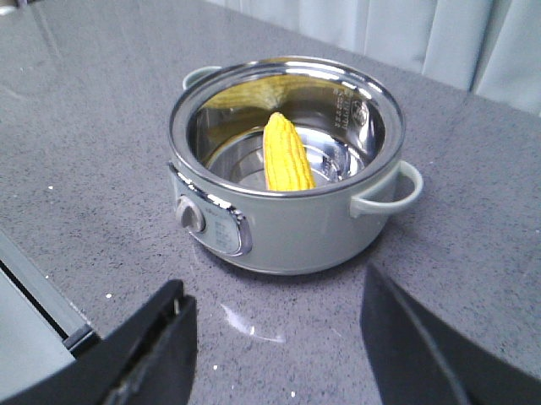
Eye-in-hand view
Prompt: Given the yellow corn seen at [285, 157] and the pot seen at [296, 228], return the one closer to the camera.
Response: Going with the pot.

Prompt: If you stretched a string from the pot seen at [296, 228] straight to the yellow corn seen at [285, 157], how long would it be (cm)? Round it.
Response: They're about 10 centimeters apart.

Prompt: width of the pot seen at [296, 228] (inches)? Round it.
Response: Roughly 8 inches.

